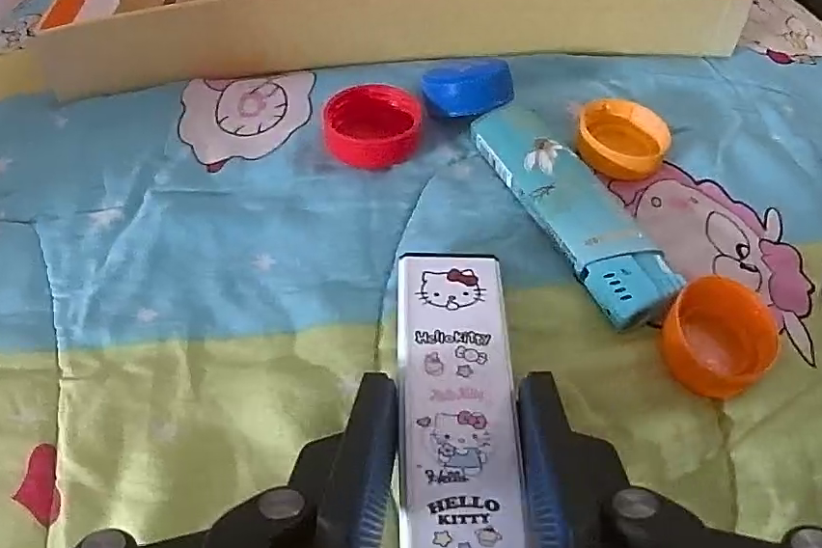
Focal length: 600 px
[request] In which direction, right or left, would the orange cap at (721,336) travel across the frame if it were taken away from the middle?
[reply] right
[request] If a laser pointer held at the orange cap at (721,336) put its dot on the red cap at (373,123), in which direction across the image was it shining, right or left?
[reply] left
[request] Pushing the teal box at (569,205) leftward: does that bring it nearer the image centre?
[reply] yes
[request] Where should a text box go to avoid covering the teal box at (569,205), left or right?
[reply] left
